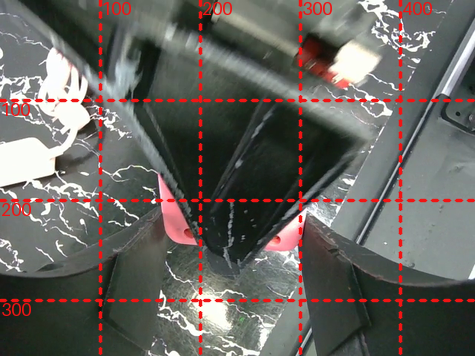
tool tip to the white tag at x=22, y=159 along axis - 14.7 centimeters
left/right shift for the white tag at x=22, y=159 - 24.6 centimeters left
